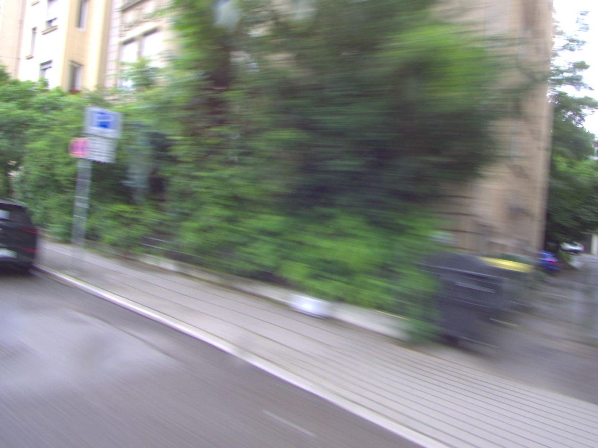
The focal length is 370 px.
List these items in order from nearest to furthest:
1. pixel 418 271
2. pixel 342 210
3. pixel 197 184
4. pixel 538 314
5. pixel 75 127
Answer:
pixel 418 271 → pixel 342 210 → pixel 197 184 → pixel 538 314 → pixel 75 127

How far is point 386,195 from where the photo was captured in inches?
250

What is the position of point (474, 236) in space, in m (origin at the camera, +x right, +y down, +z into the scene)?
(4.26, 0.29, 8.75)

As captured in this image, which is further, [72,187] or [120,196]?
[72,187]

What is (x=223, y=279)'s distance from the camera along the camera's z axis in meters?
8.06

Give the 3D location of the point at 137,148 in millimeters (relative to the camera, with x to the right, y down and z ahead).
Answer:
(-4196, -1897, 9894)

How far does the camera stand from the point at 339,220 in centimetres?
662

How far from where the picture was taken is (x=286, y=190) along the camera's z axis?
22.4ft

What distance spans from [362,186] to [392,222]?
2.51 feet

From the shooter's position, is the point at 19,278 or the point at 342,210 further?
the point at 19,278

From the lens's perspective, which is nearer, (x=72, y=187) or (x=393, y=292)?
(x=393, y=292)

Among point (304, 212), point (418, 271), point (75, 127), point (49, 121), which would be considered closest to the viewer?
point (418, 271)

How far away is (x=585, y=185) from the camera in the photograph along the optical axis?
26.1 m

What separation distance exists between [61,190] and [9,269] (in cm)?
648

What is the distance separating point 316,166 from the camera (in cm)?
676

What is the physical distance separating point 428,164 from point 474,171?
1299 millimetres

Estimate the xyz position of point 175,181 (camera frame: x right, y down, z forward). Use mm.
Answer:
(-2996, -985, 9133)

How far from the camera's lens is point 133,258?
10.4m

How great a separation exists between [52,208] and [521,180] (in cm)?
1738

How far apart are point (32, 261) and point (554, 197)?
3578 cm

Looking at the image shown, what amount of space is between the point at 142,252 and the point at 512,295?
360 inches

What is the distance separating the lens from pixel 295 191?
697 centimetres

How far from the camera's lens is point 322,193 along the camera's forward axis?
6.94m
